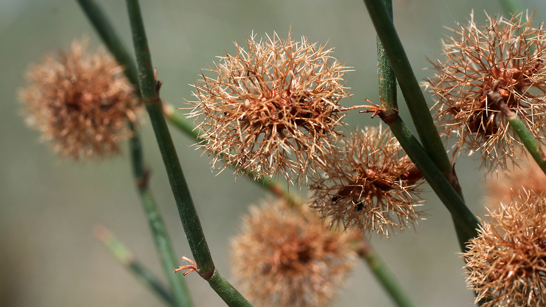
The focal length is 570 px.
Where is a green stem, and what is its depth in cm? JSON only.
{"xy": [169, 148], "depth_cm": 5.6}
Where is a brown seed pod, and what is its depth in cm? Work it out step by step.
Position in the image: (271, 107)
Edges: (199, 132), (343, 82)
Apparent span = √((343 - 199)² + (132 - 82)²) = 152 px
Actual span ≈ 1.5 cm
Depth = focal length · actual span / apparent span = 570 · 1.5 / 152 = 5.6 cm
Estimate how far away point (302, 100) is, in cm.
5.6
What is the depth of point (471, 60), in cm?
5.6
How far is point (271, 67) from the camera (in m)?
0.056
